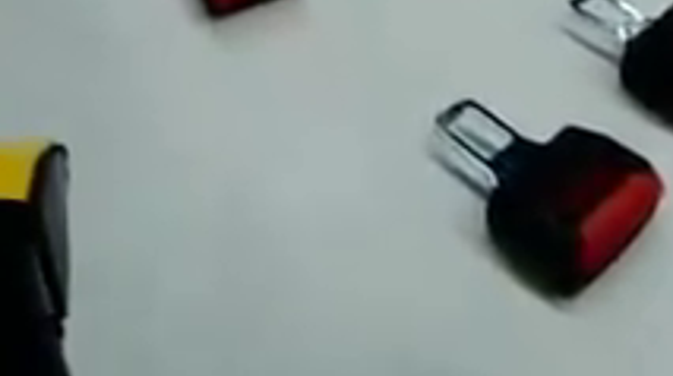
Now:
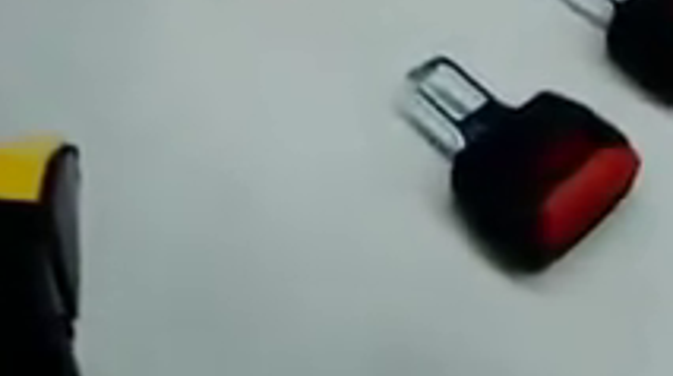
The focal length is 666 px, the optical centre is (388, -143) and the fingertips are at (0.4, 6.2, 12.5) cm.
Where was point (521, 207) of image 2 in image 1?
[558, 234]
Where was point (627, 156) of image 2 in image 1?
[651, 181]
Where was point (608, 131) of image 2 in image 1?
[632, 158]
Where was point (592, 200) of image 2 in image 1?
[621, 225]
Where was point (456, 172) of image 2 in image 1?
[491, 207]
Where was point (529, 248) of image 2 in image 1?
[565, 273]
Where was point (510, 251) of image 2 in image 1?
[547, 277]
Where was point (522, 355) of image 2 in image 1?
out of view
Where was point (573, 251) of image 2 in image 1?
[605, 274]
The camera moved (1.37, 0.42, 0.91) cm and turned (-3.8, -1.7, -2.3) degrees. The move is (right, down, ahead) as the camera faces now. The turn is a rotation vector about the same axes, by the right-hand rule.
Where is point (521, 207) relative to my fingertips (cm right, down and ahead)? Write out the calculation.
In image 1: (558, 234)
Lens distortion: too large to triangulate
Depth by eye ≈ 17.2 cm
Right of the camera ≈ 3.9 cm
Down from the camera ≈ 10.2 cm
From the fingertips = (right, down, depth) - fingertips = (3.9, 10.2, 17.2) - (0.4, 6.2, 12.5) = (3.5, 4.0, 4.7) cm
Would closing now pinch that exact spot? no
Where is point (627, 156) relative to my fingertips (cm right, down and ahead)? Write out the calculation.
In image 1: (651, 181)
Lens distortion: too large to triangulate
Depth by eye ≈ 18.5 cm
Right of the camera ≈ 7.5 cm
Down from the camera ≈ 9.4 cm
From the fingertips = (right, down, depth) - fingertips = (7.5, 9.4, 18.5) - (0.4, 6.2, 12.5) = (7.1, 3.2, 6.0) cm
Would closing now pinch that exact spot? no
